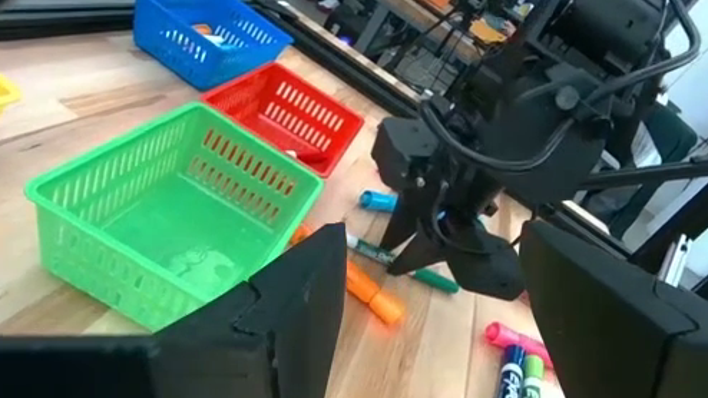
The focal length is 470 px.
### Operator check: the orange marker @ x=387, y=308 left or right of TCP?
left

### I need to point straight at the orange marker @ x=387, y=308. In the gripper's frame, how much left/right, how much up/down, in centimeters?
1.7cm left; 16.6cm down

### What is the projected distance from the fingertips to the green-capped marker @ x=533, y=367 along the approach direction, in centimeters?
approximately 20.7cm

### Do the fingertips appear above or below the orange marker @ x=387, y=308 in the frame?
above

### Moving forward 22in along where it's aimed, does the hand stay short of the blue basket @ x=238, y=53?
no

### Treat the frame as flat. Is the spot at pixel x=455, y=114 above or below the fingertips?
above

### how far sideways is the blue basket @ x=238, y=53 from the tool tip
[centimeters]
16.9cm left

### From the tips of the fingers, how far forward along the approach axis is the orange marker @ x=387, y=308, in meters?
approximately 0.195m

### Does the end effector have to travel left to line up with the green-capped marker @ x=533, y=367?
no

